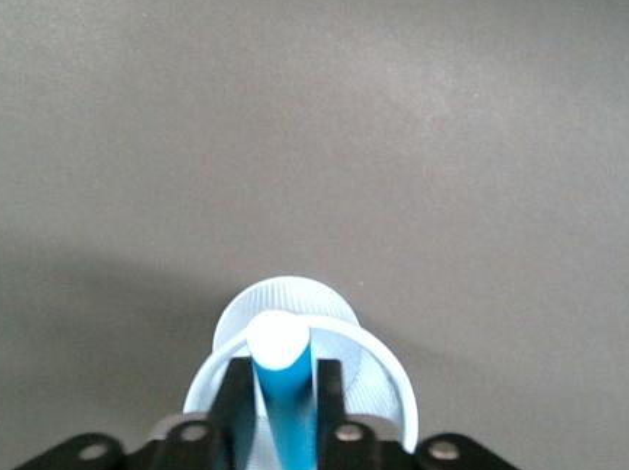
The distance between the lens and the spot at (478,464) is 11.0 centimeters.
The distance between the lens and the spot at (236,148) is 30.0 centimeters.
The distance between the lens and the spot at (195,395) is 20.4 centimeters.
The distance between the lens and the spot at (243,113) is 29.9 centimeters.
The distance between the lens and the spot at (3,295) is 29.6 centimeters.
The distance between the lens and the spot at (565,467) is 33.4 centimeters.
The depth at the spot at (549,177) is 31.8 centimeters.
